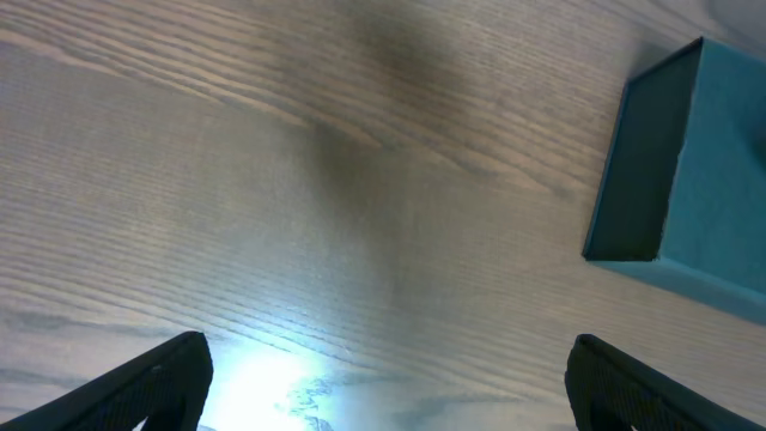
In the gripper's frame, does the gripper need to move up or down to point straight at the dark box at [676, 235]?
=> down
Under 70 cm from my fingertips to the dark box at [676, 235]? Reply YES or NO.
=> YES
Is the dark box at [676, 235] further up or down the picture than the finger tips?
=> up
